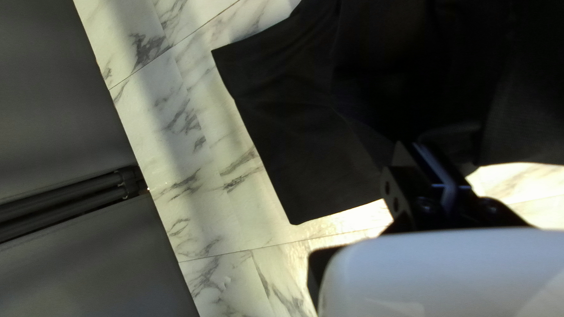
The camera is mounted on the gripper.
Point (433, 192) sits 0.121 meters from the camera.
In camera coordinates, point (296, 46) has a depth of 0.345 meters.
The photo places point (45, 17) at a depth of 0.493 meters.
Looking at point (406, 249) and point (433, 175), the one further back is point (433, 175).
Weighing point (236, 202) against point (201, 289) for camera distance, the nearer is point (236, 202).
Measured point to point, point (45, 17) and point (236, 202) are 0.409 meters apart.
